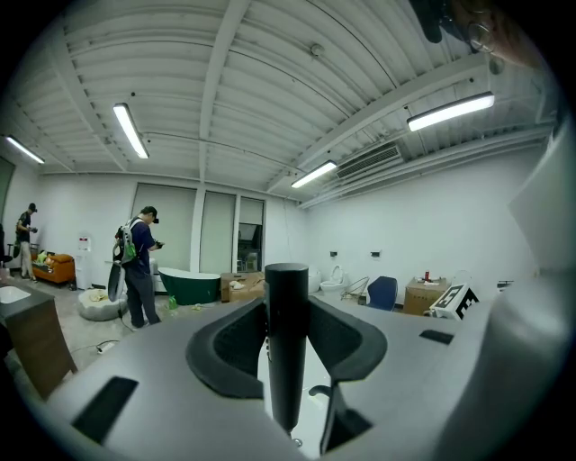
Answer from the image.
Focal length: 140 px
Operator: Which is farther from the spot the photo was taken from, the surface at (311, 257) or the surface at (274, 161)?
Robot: The surface at (311, 257).
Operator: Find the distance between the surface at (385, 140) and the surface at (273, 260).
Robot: Approx. 3.56 m.
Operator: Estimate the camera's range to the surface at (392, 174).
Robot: Approx. 1.97 m.
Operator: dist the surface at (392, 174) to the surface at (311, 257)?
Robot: Approx. 3.05 m.
